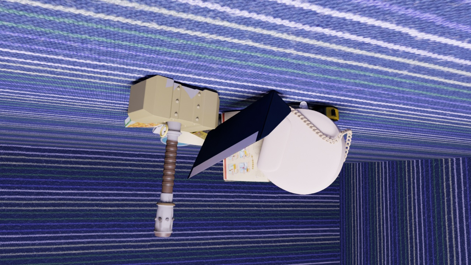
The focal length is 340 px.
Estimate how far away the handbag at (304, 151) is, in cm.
85.8
